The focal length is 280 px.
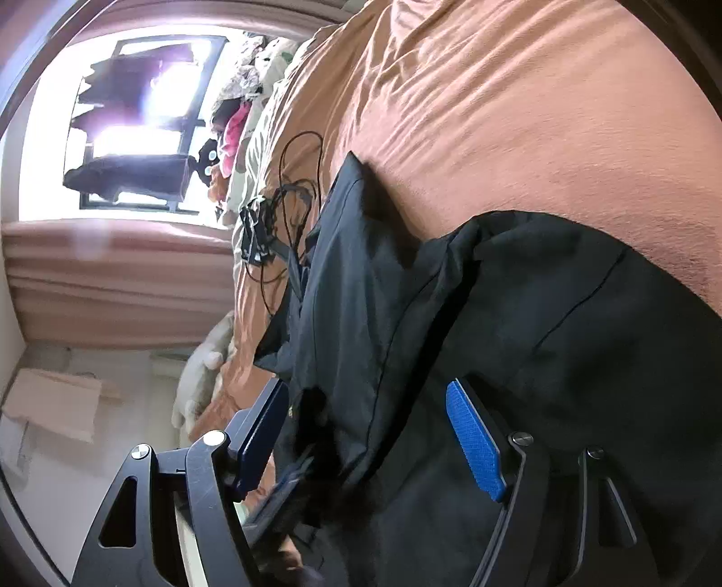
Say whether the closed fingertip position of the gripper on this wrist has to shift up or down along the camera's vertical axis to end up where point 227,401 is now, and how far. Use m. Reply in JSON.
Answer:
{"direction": "down", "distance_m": 0.288}

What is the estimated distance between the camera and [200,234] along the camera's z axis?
1205mm

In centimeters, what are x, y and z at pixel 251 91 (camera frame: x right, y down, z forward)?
(-55.0, -106.3, 94.8)

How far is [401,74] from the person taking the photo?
20.6 cm

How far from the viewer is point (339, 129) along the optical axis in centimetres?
35.5

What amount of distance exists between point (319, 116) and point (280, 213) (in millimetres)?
200

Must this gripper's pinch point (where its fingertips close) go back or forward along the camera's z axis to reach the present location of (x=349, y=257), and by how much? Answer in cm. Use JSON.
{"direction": "forward", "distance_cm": 4.3}

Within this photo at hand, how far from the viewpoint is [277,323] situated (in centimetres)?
51.9

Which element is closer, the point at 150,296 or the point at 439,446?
the point at 439,446

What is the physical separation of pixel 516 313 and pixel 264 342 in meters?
0.50

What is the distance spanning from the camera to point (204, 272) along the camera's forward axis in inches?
51.58

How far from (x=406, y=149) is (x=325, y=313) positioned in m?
0.15

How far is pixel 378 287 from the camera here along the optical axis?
0.467 feet

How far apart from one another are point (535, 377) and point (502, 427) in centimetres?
2.6

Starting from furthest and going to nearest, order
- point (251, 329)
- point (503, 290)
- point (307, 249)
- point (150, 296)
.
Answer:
point (150, 296) → point (251, 329) → point (307, 249) → point (503, 290)

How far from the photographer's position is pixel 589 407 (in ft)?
0.23

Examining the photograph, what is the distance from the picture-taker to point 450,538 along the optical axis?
3.83 inches

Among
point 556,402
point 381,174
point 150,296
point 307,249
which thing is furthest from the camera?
point 150,296

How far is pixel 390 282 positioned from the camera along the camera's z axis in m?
0.14

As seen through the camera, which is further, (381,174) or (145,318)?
(145,318)

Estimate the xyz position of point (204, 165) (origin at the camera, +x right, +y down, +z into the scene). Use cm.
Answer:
(-111.9, -101.5, 150.5)

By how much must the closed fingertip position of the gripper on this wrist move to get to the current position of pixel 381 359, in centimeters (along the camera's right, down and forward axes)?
(0.8, -1.1, 1.6)

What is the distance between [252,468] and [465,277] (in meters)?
0.11

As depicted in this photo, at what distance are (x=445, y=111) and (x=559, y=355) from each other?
176 mm

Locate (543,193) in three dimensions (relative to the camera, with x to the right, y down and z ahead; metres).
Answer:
(0.080, -0.052, 0.096)

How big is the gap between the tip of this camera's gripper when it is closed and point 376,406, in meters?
0.03

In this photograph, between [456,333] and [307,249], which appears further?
[307,249]
